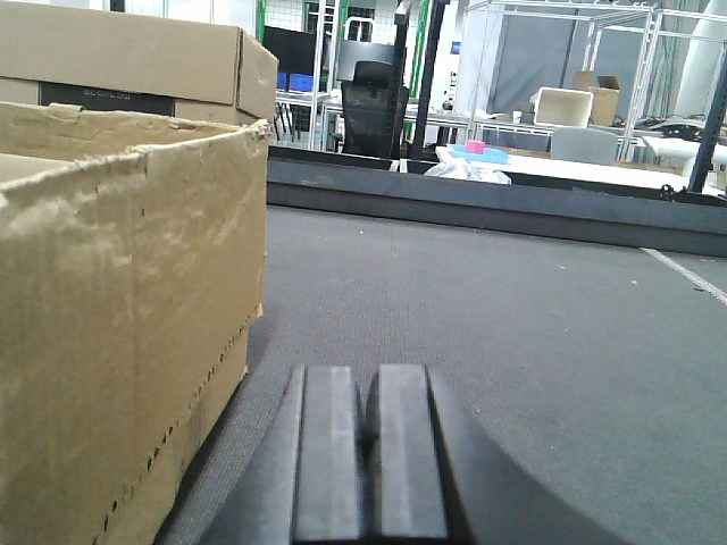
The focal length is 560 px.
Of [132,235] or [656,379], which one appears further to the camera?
[656,379]

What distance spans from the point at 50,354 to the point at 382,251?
0.642 m

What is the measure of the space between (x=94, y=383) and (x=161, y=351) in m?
0.057

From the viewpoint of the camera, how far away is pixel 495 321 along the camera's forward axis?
0.603m

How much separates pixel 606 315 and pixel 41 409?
650mm

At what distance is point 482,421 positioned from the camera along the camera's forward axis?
0.430 meters

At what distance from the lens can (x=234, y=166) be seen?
339 millimetres

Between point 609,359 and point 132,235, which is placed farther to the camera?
point 609,359

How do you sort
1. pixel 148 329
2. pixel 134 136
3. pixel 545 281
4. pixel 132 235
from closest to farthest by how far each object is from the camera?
1. pixel 132 235
2. pixel 148 329
3. pixel 134 136
4. pixel 545 281

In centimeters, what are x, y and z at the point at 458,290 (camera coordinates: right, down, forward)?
(11.5, 4.3, 68.1)

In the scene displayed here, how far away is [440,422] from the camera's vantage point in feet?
0.294

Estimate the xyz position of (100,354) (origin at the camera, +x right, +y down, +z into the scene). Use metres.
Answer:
(-0.093, 0.036, 0.200)

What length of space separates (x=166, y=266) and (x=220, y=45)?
2.525 ft

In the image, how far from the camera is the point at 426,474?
8.0 cm

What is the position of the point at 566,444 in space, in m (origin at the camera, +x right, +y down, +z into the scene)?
(0.141, 0.132, 0.393)

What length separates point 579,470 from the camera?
0.371 metres

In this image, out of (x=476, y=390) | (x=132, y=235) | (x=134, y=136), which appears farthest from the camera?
(x=476, y=390)

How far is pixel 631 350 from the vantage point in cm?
61.2

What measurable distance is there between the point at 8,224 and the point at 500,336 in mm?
497

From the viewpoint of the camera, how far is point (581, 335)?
63.9cm

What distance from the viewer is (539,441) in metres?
0.398

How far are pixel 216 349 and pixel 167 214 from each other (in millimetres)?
137

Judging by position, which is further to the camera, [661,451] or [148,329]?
[661,451]
